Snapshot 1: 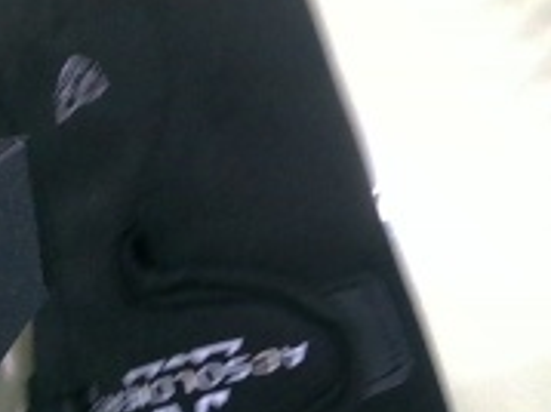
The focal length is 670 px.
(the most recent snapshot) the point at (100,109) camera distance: 170 millimeters
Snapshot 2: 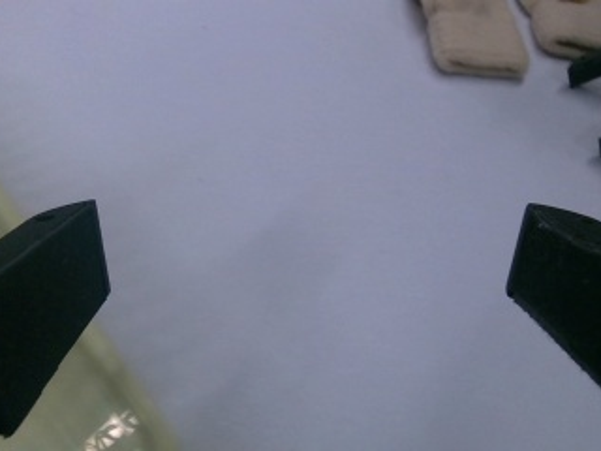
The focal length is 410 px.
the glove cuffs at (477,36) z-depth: 318 millimeters
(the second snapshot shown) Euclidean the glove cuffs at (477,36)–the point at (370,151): 140 millimeters
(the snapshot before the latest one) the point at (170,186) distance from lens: 165 millimeters
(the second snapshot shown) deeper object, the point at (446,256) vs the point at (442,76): The point at (442,76)
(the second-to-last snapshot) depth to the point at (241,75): 175 millimeters
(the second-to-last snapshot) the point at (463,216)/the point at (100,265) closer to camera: The point at (100,265)
